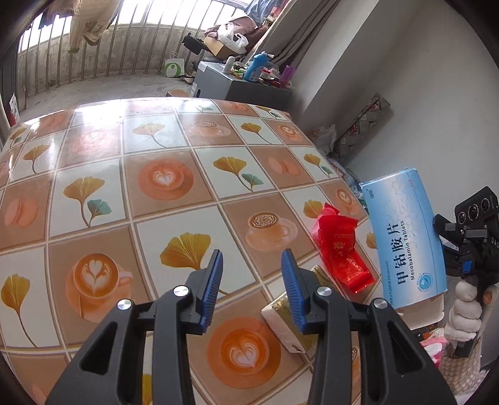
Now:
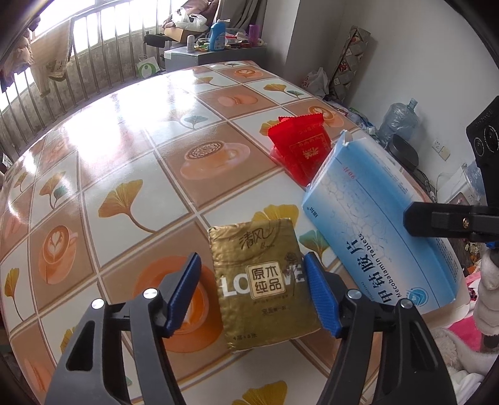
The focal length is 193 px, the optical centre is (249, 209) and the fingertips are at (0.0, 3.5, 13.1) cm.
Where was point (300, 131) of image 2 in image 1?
[339, 226]
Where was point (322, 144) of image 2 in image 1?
[350, 242]
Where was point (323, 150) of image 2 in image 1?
[347, 247]
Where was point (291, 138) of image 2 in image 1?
[331, 230]
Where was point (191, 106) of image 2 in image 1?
[246, 160]
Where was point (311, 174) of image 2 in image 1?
[336, 261]
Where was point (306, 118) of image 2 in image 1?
[345, 218]
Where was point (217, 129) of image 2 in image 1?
[272, 198]
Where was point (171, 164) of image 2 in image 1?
[236, 227]
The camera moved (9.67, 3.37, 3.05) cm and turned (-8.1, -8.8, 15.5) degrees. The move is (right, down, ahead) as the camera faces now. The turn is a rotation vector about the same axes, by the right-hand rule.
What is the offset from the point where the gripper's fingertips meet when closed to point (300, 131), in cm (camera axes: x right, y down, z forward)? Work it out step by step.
Match in image 1: (339, 226)
Lens distortion: too large to triangulate
Estimated depth ≈ 17.4 cm
Right of the camera ≈ 5.1 cm
Down from the camera ≈ -7.8 cm
From the fingertips = (right, down, depth) − fingertips = (5.1, -7.8, 17.4) − (0.0, 3.5, 13.1) = (5.1, -11.3, 4.3) cm
Between the fingers? no
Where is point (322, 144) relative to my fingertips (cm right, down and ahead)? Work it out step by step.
Match in image 1: (350, 242)
Lens distortion: too large to triangulate
Estimated depth ≈ 17.7 cm
Right of the camera ≈ 7.5 cm
Down from the camera ≈ -6.6 cm
From the fingertips = (right, down, depth) − fingertips = (7.5, -6.6, 17.7) − (0.0, 3.5, 13.1) = (7.5, -10.1, 4.6) cm
Between the fingers? no
